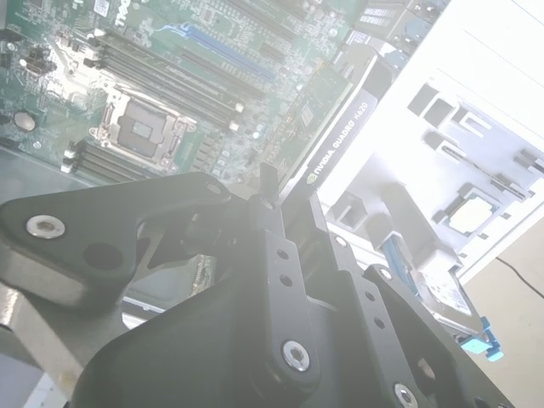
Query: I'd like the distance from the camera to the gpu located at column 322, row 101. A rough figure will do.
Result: 5 in
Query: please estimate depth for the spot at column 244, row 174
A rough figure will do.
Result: 15 in
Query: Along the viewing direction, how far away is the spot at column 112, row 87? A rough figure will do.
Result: 13 in
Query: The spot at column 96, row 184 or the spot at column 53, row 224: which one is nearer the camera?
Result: the spot at column 53, row 224
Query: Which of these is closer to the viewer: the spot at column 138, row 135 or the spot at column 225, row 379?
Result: the spot at column 225, row 379
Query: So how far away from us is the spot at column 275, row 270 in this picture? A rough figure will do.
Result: 3 in
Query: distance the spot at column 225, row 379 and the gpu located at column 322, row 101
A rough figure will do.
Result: 4 in
